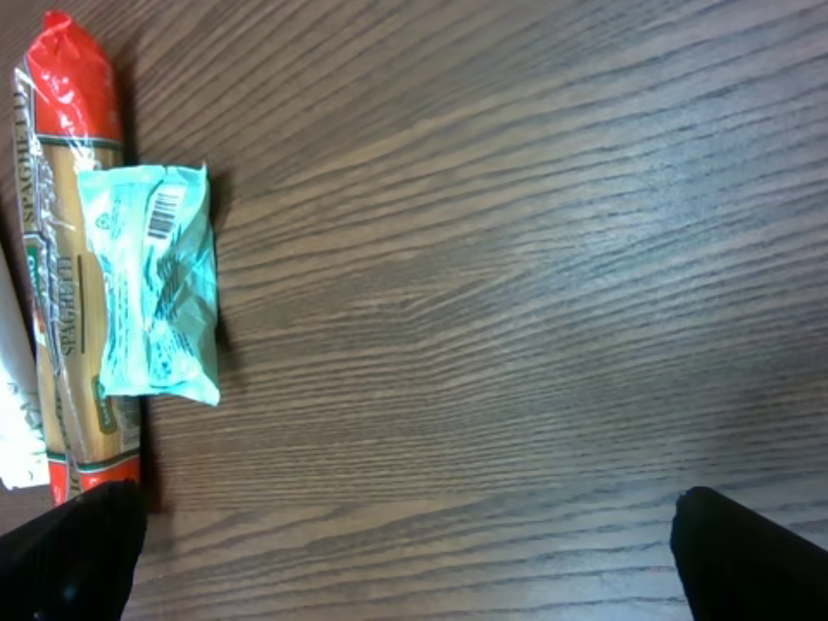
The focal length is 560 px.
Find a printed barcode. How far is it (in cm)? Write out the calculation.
Location: (169, 192)
Edges: (159, 239), (170, 187)
Apparent span = √((170 - 159)² + (239 - 187)²) = 53 px
Actual span ≈ 2.7 cm
Distance = focal length · actual span / apparent span = 560 · 2.7 / 53 = 28.5 cm
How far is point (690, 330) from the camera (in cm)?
20.0
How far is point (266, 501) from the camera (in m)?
0.303
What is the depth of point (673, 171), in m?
0.199
